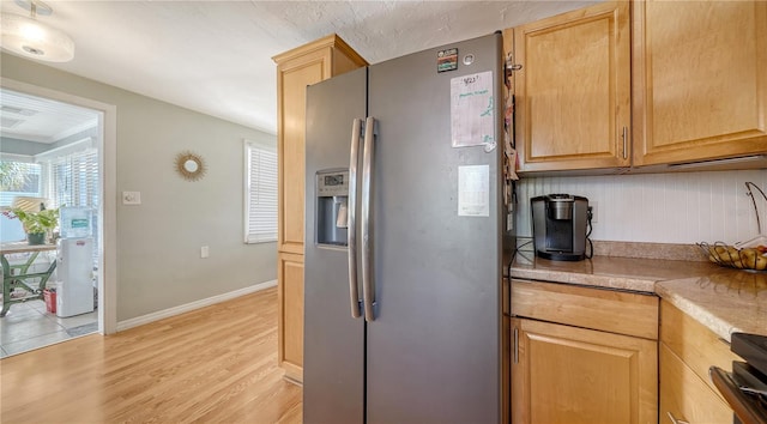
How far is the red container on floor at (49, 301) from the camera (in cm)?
302.1
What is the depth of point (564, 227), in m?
1.346
